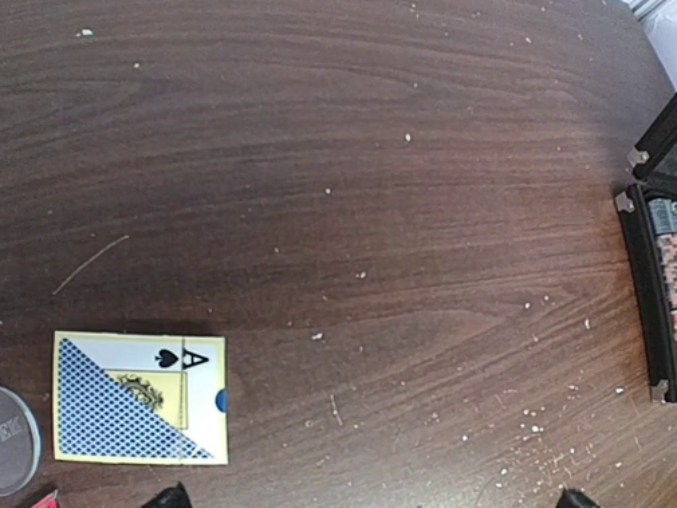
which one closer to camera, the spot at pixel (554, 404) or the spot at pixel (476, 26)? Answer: the spot at pixel (554, 404)
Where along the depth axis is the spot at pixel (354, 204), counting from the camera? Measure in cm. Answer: 29.1 centimeters
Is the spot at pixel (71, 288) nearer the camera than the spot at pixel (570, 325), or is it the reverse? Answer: the spot at pixel (71, 288)
